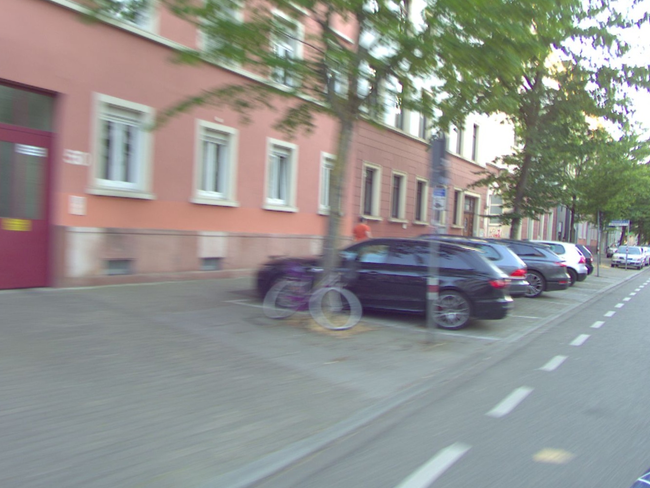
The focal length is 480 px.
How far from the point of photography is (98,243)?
9.05 metres

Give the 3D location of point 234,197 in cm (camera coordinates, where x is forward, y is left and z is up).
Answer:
(1215, 232, 116)

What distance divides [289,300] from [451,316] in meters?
2.73

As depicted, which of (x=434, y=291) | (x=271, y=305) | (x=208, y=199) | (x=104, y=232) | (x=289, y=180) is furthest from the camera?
(x=289, y=180)

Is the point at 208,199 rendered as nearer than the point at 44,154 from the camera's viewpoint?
No

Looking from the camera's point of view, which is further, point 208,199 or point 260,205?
point 260,205

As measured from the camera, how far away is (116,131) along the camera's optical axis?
38.0 feet

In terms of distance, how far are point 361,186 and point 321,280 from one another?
33.1ft

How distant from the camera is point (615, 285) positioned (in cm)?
1828

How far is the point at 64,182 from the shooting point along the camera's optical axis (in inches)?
333

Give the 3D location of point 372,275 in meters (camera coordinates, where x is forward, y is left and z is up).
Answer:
(8.54, -0.81, -0.52)

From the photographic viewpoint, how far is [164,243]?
10.4 metres

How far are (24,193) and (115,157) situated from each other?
1.95 meters

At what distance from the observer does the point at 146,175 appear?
9.90 meters

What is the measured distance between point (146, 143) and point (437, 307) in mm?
6628

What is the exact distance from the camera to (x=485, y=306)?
8.30 m

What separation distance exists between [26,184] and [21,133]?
1.38 m

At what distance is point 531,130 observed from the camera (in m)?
15.0

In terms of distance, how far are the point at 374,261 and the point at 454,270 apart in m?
1.31

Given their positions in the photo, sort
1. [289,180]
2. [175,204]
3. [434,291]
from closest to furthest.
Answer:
[434,291] → [175,204] → [289,180]

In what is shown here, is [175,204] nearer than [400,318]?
No

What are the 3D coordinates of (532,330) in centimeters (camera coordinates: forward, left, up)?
(872, -351, -142)

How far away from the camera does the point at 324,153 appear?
50.1ft
